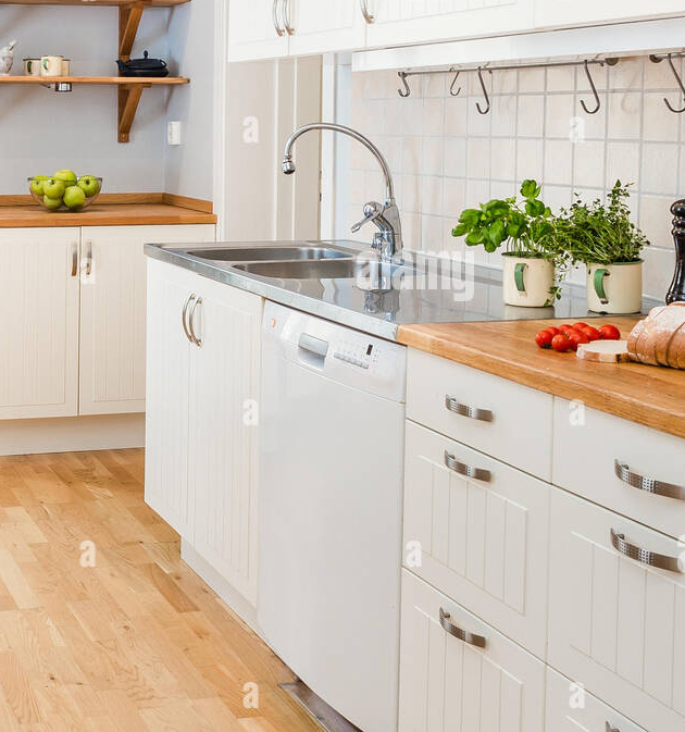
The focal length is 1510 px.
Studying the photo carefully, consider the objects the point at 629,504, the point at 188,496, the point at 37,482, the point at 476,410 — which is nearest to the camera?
the point at 629,504

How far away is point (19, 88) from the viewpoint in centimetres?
606

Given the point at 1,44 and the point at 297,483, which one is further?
the point at 1,44

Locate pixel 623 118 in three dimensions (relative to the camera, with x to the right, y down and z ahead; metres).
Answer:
(0.56, -0.50, 2.98)

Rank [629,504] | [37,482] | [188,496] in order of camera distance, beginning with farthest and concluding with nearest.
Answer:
[37,482] → [188,496] → [629,504]

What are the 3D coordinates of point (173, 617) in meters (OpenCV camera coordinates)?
(-0.42, 0.63, 3.83)

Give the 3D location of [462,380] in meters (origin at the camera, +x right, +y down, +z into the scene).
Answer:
(0.19, 0.02, 2.43)

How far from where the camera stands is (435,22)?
9.99ft

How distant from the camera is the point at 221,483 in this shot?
3.71 metres

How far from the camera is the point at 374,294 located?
10.4 feet

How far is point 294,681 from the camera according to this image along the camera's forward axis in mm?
3378

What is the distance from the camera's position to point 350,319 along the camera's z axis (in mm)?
2837

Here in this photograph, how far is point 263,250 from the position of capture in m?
4.13

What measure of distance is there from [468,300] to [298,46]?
1.00 meters

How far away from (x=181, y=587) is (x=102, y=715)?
0.89 metres

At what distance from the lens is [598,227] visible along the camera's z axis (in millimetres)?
2750

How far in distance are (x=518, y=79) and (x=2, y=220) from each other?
2.63 m

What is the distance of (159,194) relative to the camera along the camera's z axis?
6319mm

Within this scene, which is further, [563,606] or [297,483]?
[297,483]

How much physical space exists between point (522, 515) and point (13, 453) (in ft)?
12.4

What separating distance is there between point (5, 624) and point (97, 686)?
1.67 feet

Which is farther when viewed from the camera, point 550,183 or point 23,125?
point 23,125

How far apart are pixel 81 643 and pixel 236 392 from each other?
2.32 ft
